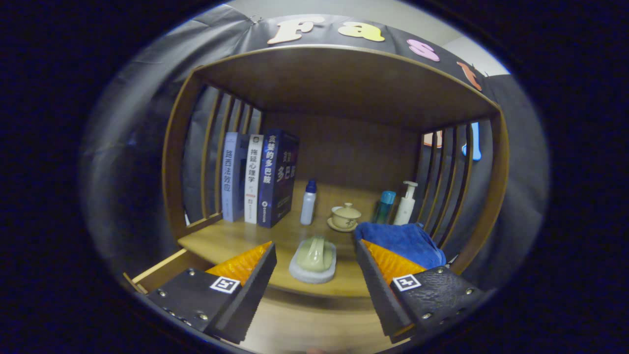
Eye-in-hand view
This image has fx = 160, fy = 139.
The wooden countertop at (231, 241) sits 281 mm from the camera.
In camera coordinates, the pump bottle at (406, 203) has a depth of 396 mm.
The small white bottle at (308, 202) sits 420 mm from the camera.
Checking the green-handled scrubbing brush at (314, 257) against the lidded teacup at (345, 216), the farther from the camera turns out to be the lidded teacup.
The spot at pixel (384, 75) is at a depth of 179 mm.
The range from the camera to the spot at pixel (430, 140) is 391 mm.
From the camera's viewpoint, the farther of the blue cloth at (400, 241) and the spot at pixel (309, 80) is the blue cloth at (400, 241).
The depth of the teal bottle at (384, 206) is 406 mm.
